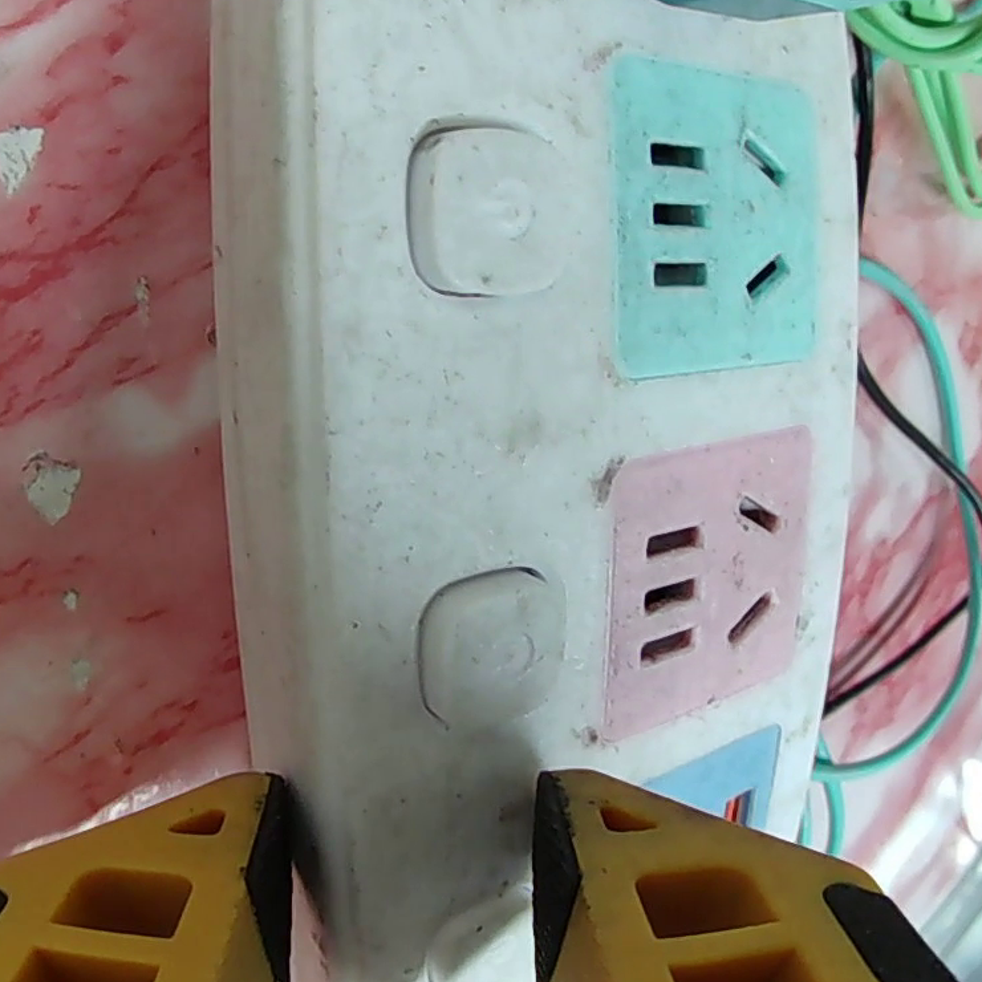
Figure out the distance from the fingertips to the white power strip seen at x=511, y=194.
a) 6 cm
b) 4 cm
a
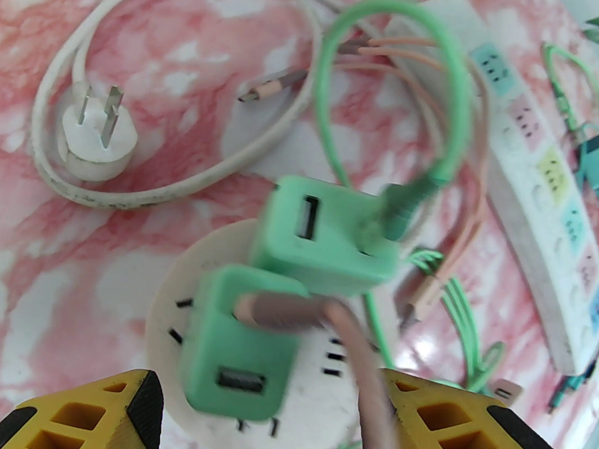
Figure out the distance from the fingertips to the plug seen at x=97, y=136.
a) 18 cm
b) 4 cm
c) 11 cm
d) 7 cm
c
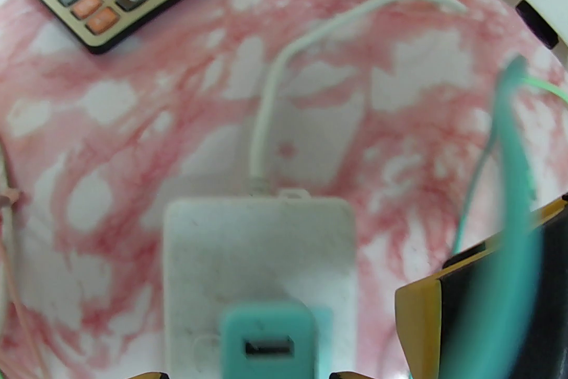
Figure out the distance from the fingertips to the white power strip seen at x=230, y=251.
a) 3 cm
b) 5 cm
b
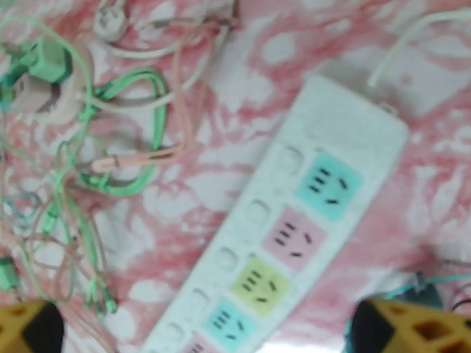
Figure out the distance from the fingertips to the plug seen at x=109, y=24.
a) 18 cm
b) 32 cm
b
